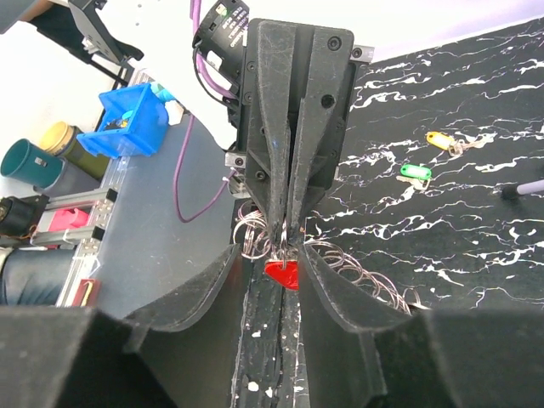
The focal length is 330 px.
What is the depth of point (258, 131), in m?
0.21
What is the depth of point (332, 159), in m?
0.22
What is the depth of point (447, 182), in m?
0.52
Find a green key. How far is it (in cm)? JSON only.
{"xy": [409, 170], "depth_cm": 55.4}
